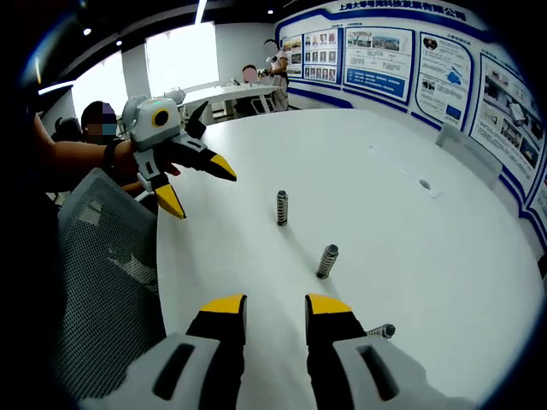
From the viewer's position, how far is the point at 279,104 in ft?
7.26

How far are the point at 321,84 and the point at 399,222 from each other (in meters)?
3.26

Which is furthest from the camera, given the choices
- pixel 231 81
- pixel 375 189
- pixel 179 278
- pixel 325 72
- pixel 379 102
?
pixel 231 81

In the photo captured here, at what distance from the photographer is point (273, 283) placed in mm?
205

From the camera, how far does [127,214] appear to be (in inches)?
9.11

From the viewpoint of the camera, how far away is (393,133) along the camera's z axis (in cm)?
62.0

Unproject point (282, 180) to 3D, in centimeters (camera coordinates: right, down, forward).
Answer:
(1.1, -6.1, 35.1)

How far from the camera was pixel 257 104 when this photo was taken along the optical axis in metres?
2.06

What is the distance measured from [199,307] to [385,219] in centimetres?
30.8

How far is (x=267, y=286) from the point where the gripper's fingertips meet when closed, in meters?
0.08

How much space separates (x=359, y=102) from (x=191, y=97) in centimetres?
233.9

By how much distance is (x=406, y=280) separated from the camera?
7.45 inches

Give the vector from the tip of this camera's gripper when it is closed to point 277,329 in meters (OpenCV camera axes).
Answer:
(-0.003, 0.064, 0.039)

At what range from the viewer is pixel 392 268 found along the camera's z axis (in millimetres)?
206

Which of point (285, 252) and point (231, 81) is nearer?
point (285, 252)

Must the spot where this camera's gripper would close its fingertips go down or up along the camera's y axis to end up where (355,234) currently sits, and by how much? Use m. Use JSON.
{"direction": "up", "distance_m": 0.028}

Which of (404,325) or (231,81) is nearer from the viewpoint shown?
(404,325)

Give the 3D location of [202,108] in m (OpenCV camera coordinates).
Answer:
(-0.269, -0.371, 0.537)

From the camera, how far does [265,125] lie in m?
0.61

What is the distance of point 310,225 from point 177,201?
0.616ft

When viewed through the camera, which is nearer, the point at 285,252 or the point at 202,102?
the point at 285,252

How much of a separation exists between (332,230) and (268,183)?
154 millimetres

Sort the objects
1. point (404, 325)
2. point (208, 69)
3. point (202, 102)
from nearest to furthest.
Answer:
1. point (404, 325)
2. point (202, 102)
3. point (208, 69)

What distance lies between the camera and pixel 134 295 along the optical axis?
0.563 feet

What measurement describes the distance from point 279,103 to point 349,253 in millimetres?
2513

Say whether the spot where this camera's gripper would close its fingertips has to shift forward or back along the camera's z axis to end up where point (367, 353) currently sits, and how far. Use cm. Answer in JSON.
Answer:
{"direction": "back", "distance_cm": 7.9}

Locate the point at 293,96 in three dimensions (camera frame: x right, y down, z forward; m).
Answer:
(0.378, -2.584, 3.436)
